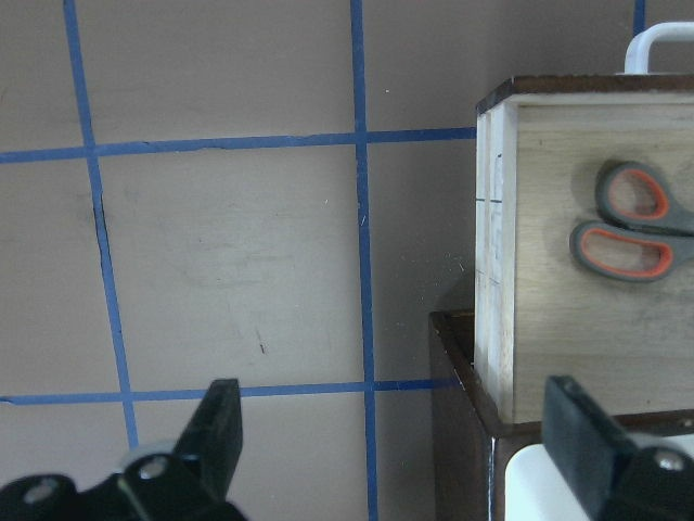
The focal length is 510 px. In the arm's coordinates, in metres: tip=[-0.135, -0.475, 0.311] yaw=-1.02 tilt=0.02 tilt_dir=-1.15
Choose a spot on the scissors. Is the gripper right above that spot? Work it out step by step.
Scissors: at (652, 227)
Going straight down, the gripper lands at: (367, 231)
Gap right in the image ≈ 0.184 m
Gap up in the image ≈ 0.019 m
Image right, in the arm's axes = (cos(yaw), sin(yaw)) = (cos(-1.02), sin(-1.02)) = (0.523, -0.852)
Image up, in the arm's axes = (-sin(yaw), cos(yaw)) = (0.852, 0.523)
Move = gap right × image right + gap up × image up = 0.184 × (0.523, -0.852) + 0.019 × (0.852, 0.523) = (0.112, -0.147) m
Target = tip + move = (-0.135, -0.475) + (0.112, -0.147) = (-0.023, -0.622) m
Distance to move = √(0.112² + (-0.147)²) = 0.185 m
Lined up (within 0.02 m)? 0.185 ≥ 0.02, so no
